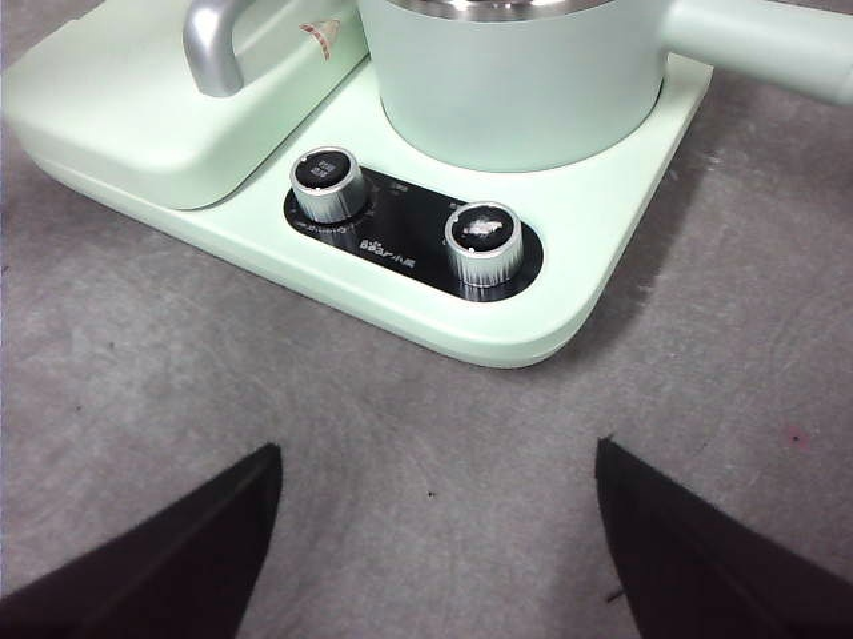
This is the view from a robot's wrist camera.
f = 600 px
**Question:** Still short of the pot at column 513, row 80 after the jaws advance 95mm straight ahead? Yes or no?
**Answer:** yes

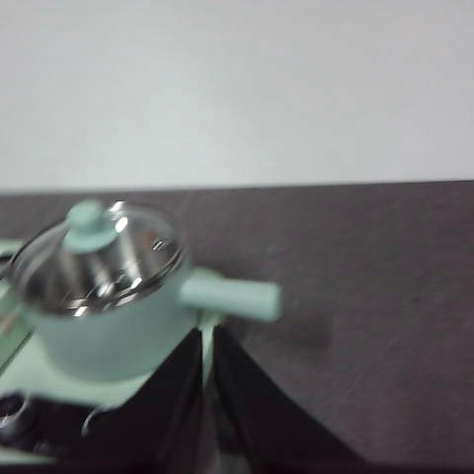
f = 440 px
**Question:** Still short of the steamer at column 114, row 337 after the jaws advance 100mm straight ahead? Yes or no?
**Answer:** yes

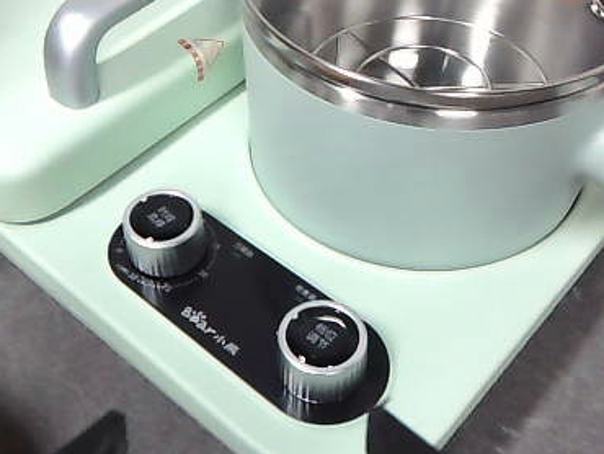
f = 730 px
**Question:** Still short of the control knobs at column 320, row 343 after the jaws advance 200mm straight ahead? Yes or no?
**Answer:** no

